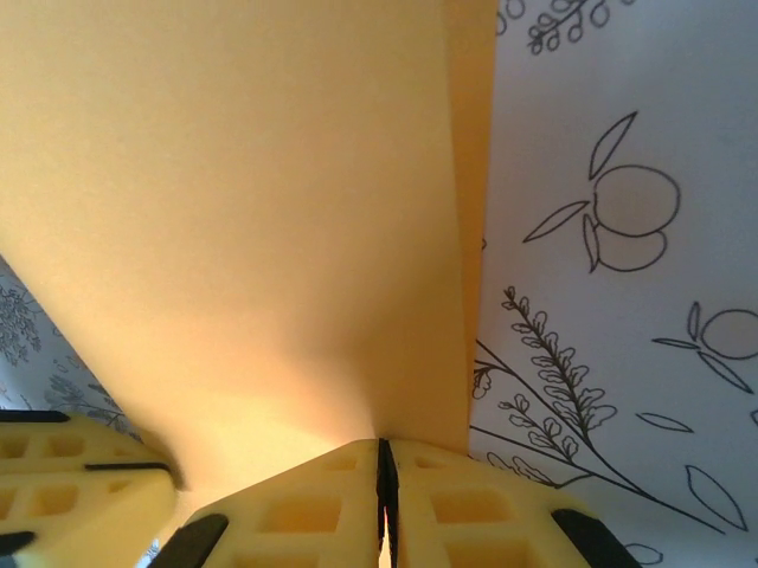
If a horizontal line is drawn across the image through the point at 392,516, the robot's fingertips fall above it.
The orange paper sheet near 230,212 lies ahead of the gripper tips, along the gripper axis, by 1.3 centimetres.
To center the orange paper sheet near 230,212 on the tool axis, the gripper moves 2.9 centimetres left and 4.8 centimetres up.
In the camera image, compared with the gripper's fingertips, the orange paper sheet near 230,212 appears higher.
